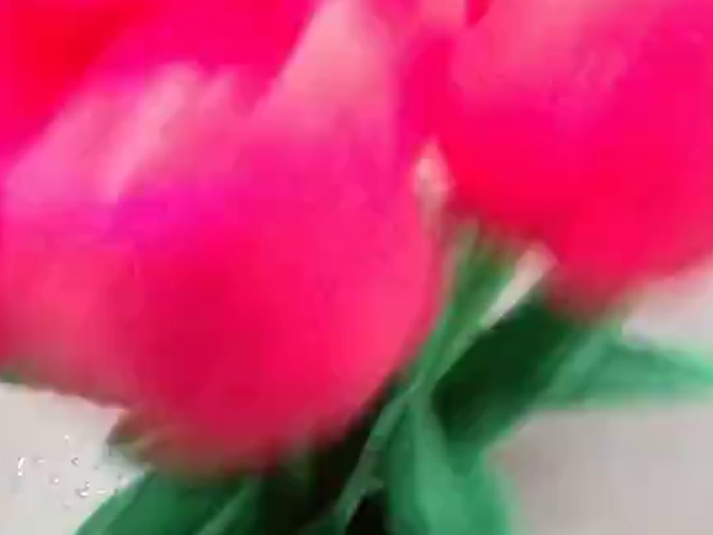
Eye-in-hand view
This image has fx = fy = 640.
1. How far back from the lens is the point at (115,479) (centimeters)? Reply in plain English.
The point at (115,479) is at a depth of 38.0 cm.
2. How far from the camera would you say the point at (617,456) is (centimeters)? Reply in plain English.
Looking through the camera, the point at (617,456) is about 37.0 cm away.
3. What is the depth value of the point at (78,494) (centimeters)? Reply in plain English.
The depth at the point at (78,494) is 37.8 cm.
